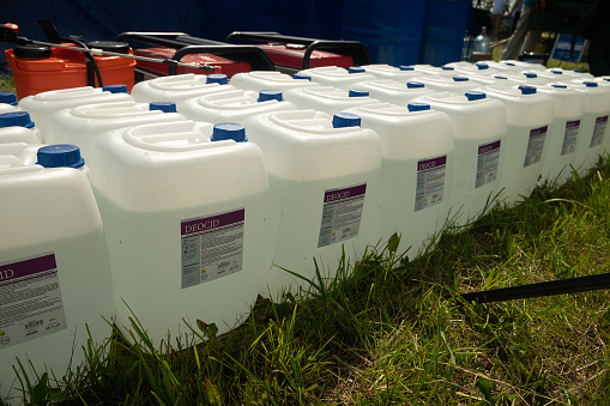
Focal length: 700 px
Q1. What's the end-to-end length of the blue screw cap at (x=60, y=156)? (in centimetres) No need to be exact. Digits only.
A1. 8

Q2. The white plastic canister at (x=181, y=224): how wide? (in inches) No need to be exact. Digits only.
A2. 11

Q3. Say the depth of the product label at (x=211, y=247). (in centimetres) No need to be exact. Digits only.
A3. 121

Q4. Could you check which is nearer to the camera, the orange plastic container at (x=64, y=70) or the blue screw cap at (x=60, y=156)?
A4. blue screw cap

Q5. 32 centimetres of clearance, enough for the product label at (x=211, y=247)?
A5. yes

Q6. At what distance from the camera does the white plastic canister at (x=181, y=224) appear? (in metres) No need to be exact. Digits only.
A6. 1.17

